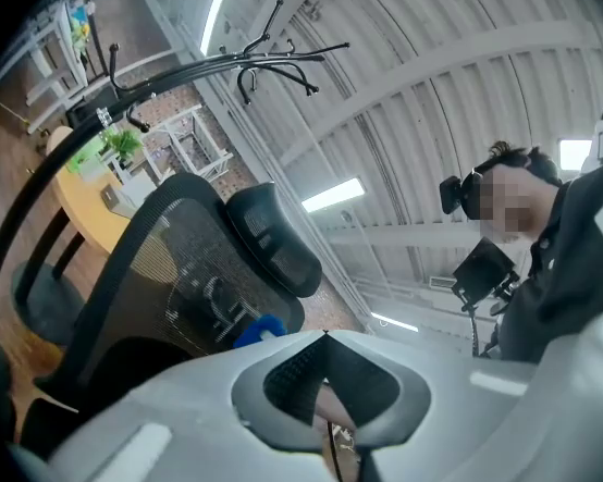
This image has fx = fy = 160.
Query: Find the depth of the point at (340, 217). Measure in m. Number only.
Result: 2.89
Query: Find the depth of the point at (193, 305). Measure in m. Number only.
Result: 0.29
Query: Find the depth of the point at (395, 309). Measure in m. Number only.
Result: 3.24
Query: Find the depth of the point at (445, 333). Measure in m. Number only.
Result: 2.51
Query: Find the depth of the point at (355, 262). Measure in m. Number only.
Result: 3.29
